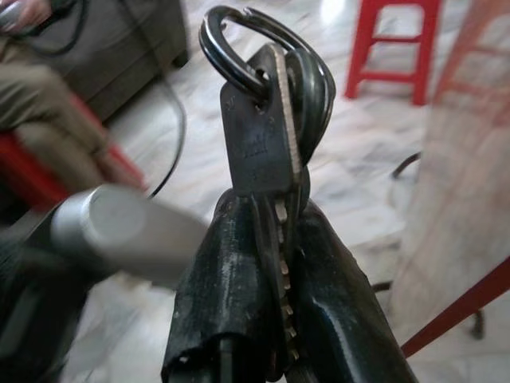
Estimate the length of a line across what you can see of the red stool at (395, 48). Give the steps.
Real span ~ 25.8 cm
Endpoints: (354, 43), (431, 54)
Apparent span = sqrt((431 - 354)**2 + (54 - 43)**2) = 78 px
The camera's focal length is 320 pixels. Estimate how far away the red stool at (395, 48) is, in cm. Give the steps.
Distance from the camera = focal length * real span / apparent span = 320 * 25.8 / 78 = 105.8 cm
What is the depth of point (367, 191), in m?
1.040
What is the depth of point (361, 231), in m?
0.946
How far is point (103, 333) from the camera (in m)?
0.904
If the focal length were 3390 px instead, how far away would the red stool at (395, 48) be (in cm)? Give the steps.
Distance from the camera = focal length * real span / apparent span = 3390 * 25.8 / 78 = 1121.3 cm
